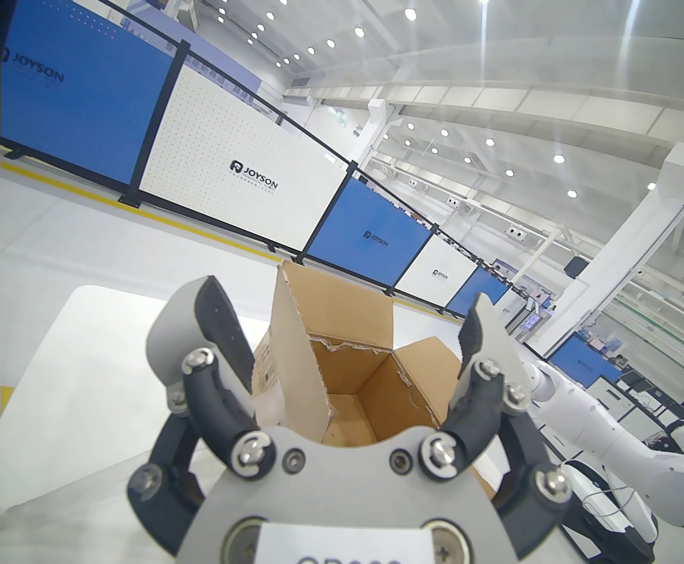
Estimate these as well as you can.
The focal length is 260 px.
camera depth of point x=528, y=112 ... 454 cm
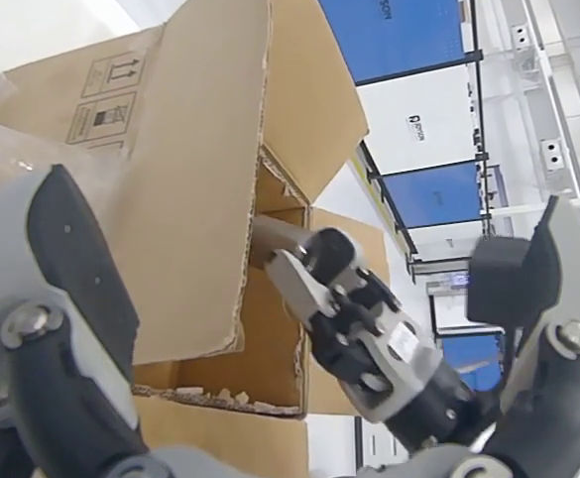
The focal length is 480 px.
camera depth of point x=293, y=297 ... 31 cm
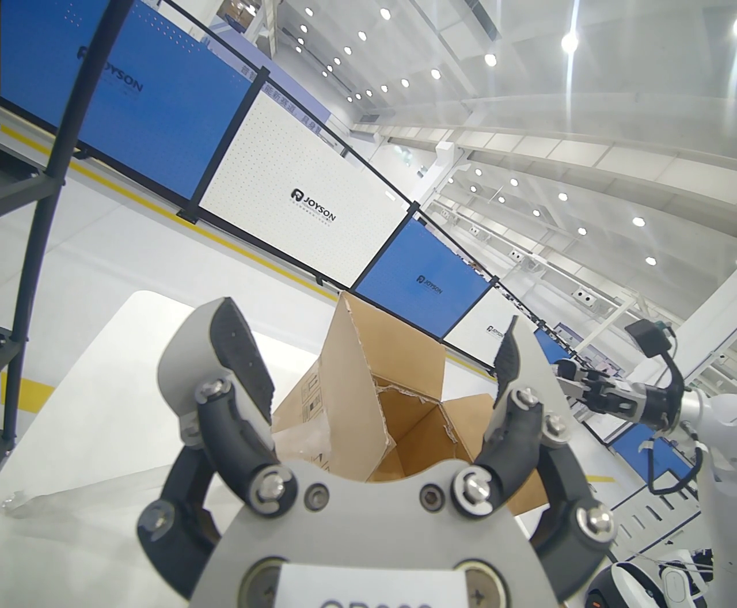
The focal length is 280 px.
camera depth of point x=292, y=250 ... 238 cm
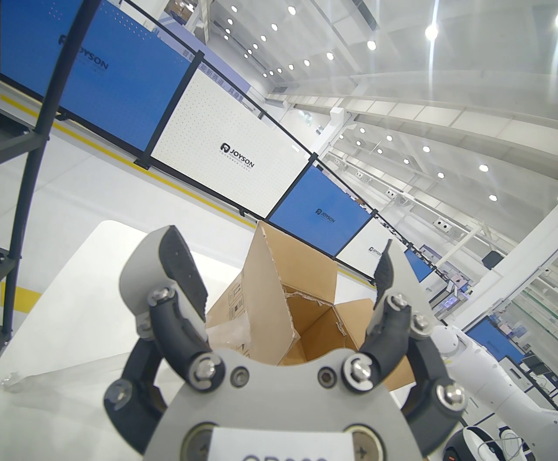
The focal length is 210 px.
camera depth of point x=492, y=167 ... 454 cm
